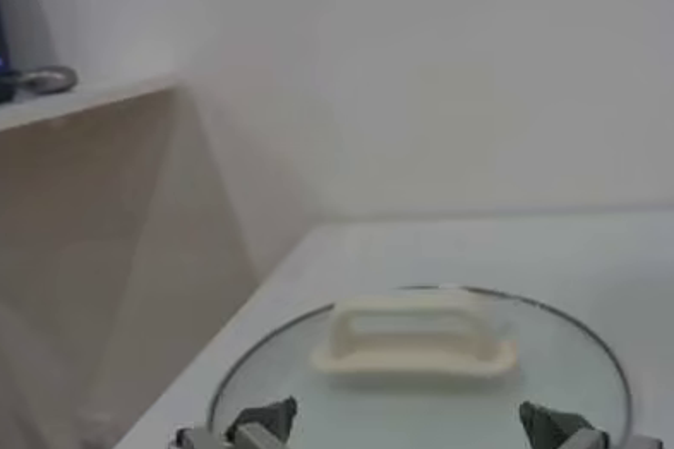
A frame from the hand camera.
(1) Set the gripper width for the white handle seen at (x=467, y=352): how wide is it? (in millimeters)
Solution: 51mm
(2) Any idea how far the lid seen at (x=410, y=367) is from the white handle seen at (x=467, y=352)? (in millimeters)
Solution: 38mm
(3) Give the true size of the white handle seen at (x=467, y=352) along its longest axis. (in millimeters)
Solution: 109mm
